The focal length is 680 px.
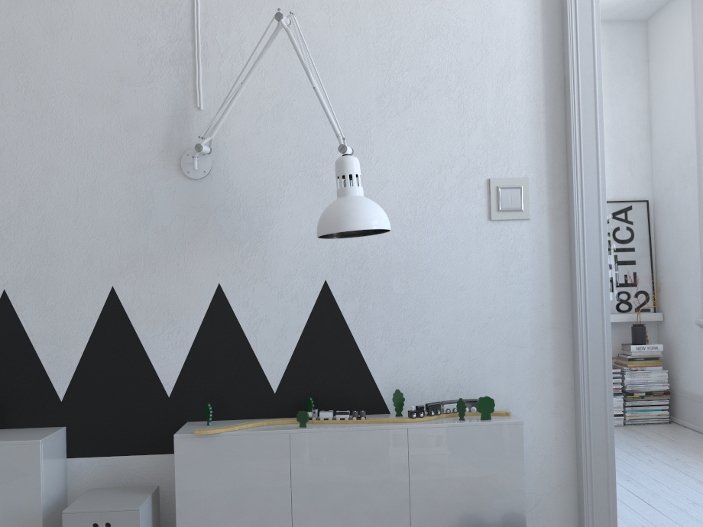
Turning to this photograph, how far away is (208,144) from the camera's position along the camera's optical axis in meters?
2.03

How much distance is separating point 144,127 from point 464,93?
98 centimetres

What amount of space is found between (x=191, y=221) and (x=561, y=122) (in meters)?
1.17

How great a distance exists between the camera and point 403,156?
208cm

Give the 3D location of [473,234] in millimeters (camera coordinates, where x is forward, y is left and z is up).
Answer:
(2076, -374, 90)

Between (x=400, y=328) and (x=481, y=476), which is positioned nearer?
(x=481, y=476)

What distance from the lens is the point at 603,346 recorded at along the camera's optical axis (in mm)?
2029

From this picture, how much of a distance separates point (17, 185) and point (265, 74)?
808 mm

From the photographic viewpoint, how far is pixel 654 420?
4.63 meters

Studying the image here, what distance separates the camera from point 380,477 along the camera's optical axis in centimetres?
187

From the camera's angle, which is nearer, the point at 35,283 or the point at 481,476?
the point at 481,476

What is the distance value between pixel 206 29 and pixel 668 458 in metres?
3.30

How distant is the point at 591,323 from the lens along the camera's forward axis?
6.66ft

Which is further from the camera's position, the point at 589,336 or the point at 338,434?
the point at 589,336

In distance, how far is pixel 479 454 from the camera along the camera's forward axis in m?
1.88

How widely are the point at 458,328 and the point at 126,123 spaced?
3.86 feet

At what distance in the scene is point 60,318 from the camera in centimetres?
203

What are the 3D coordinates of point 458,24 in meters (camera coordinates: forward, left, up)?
(2.10, -0.33, 0.74)

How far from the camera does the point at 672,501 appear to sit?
3015 mm

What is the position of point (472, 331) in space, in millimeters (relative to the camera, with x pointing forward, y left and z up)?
(2066, -371, -207)

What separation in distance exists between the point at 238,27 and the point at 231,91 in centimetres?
19
